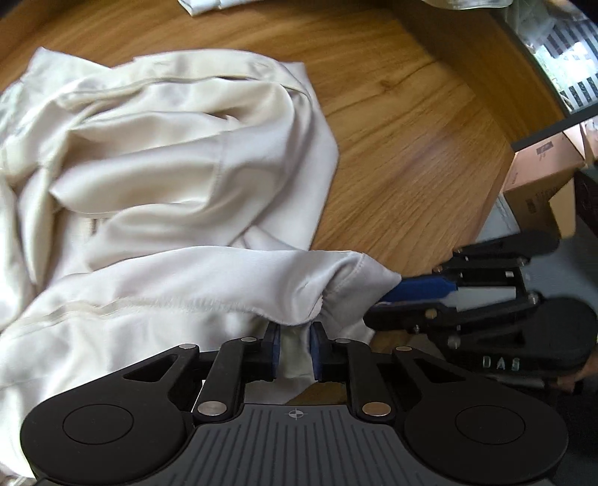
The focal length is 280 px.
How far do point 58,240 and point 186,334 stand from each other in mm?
119

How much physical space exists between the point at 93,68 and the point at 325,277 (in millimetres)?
270

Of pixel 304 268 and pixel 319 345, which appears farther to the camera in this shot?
pixel 304 268

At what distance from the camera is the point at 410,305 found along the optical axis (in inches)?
6.23

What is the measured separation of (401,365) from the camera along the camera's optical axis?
80 millimetres

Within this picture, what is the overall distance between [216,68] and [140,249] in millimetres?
146

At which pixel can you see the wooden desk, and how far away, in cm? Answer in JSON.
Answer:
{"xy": [410, 149], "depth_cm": 24.9}

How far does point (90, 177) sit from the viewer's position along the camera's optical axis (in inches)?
4.98

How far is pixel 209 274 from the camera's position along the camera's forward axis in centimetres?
13.5

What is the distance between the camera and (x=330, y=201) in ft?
0.704

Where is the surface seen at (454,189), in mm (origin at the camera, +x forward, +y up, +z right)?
(261, 76, 171)

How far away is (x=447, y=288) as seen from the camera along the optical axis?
0.506 ft

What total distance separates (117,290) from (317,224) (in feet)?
0.472

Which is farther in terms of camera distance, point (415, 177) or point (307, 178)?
point (415, 177)

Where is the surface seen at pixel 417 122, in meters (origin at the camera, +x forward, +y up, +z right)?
(0.259, 0.150, 0.133)

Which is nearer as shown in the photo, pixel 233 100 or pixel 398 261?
pixel 233 100

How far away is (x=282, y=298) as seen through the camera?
0.141m

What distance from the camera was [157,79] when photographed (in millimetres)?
163
